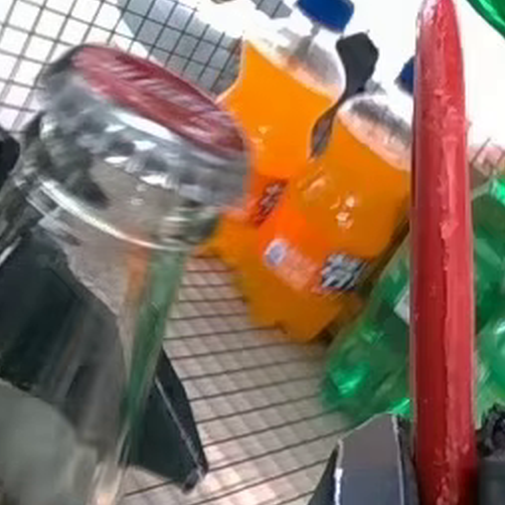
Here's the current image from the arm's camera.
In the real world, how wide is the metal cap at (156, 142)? roughly 3.3 centimetres
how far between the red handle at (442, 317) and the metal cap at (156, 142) roughly 6.2 centimetres
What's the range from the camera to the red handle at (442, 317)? roughly 7.8 centimetres
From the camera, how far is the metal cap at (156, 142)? roughly 11.8 centimetres
